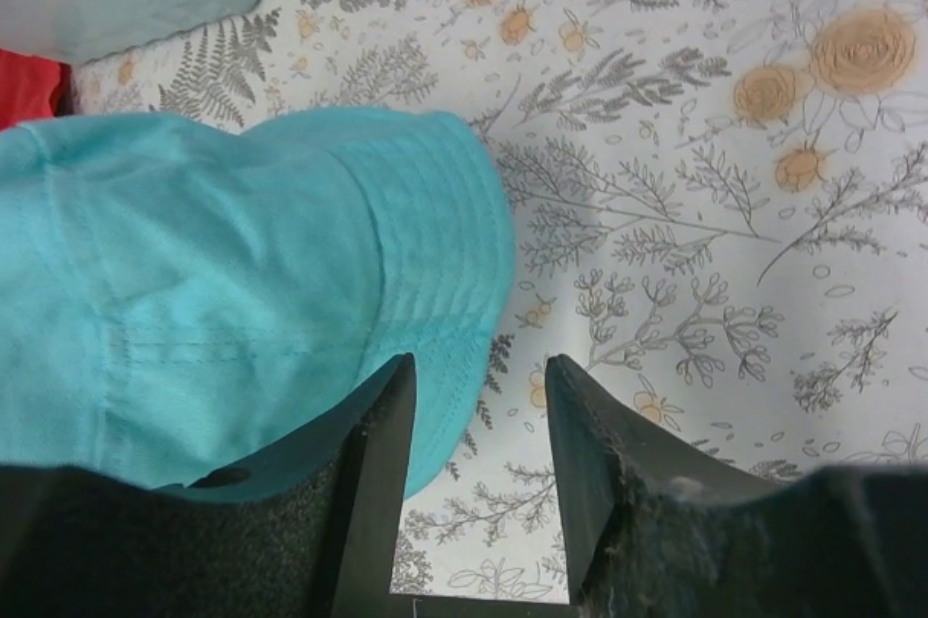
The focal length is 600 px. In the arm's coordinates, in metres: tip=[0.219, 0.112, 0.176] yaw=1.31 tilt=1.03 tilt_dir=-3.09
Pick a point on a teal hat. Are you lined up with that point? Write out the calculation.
Teal hat: pixel (200, 284)
Where the gripper would land if lowered vertically: (639, 355)
Gap right in the picture ~ -0.072 m
Gap up in the picture ~ 0.023 m
Picture right, in the arm's axes = (cos(yaw), sin(yaw)) = (cos(1.31), sin(1.31)) = (0.258, 0.966)
Picture up, in the arm's axes = (-sin(yaw), cos(yaw)) = (-0.966, 0.258)
Move = gap right * picture right + gap up * picture up = -0.072 * (0.258, 0.966) + 0.023 * (-0.966, 0.258) = (-0.041, -0.064) m
Target = tip + move = (0.219, 0.112) + (-0.041, -0.064) = (0.178, 0.048) m
Length of the move = sqrt((-0.041)**2 + (-0.064)**2) = 0.076 m
Lined up (within 0.02 m)? 0.076 >= 0.02, so no
